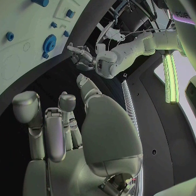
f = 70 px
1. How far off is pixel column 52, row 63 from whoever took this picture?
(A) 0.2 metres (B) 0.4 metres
B
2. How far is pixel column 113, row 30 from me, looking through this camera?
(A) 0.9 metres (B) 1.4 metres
B
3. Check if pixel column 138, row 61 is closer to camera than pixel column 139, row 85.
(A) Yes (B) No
B
